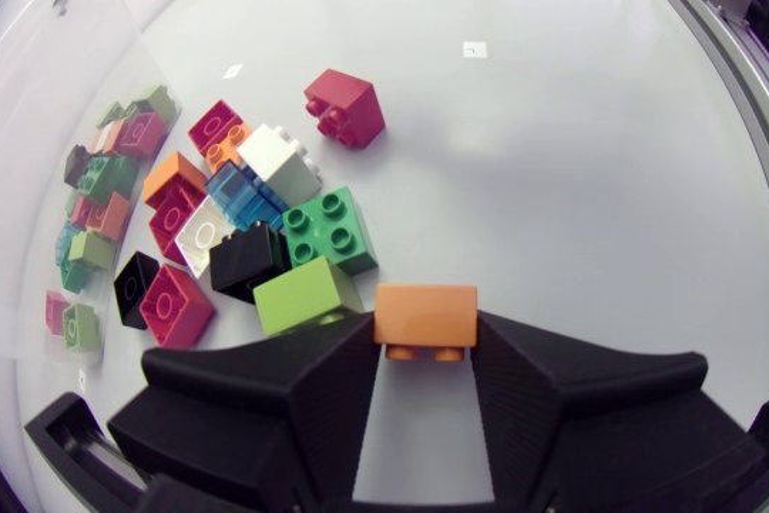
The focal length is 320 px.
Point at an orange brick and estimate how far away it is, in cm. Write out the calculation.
Position in the image: (427, 318)
Edges: (424, 346), (426, 285)
Span in pixels = √((426 - 424)² + (346 - 285)²) = 61 px
Real span ≈ 2.0 cm
Distance = focal length · real span / span in pixels = 320 · 2.0 / 61 = 10.5 cm
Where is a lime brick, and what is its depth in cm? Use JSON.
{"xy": [306, 295], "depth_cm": 10.3}
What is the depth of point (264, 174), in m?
0.124
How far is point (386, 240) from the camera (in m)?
0.141
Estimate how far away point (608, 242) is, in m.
0.129
